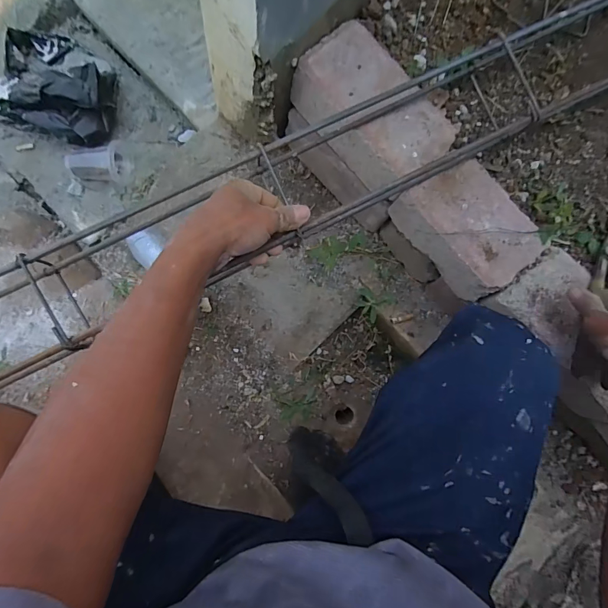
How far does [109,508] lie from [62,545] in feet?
0.096

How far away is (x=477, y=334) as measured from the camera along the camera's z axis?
36.8cm

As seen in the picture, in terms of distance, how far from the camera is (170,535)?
36.3 centimetres

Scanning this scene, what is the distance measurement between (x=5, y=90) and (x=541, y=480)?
1078 millimetres

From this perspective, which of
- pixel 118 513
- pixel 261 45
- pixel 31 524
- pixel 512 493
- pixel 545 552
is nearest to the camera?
pixel 31 524

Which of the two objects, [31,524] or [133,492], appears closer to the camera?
[31,524]

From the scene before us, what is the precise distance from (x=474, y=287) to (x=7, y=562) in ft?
1.638

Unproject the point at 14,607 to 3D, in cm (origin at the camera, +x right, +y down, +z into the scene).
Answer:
(-13.9, 14.6, 18.5)

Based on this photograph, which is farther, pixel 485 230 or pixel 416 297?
pixel 416 297

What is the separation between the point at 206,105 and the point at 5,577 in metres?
0.663

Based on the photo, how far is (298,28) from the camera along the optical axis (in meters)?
0.428

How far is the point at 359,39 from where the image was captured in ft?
1.588

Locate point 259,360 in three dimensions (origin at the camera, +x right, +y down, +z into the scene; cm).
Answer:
(-7.7, 9.7, 66.3)

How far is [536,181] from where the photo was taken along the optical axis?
49.8 cm

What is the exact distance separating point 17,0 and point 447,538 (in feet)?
3.343

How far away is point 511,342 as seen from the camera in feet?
1.152

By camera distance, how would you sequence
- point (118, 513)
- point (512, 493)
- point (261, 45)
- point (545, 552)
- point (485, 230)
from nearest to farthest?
point (118, 513) < point (512, 493) < point (261, 45) < point (485, 230) < point (545, 552)

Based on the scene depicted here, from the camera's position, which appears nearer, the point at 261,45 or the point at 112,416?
the point at 112,416

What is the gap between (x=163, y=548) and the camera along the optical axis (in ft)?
1.141

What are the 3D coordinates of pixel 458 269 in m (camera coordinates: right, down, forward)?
(0.199, -0.044, 0.496)

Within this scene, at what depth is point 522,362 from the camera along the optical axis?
0.345 m

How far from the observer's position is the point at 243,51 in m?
0.426

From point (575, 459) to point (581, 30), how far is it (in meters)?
0.606
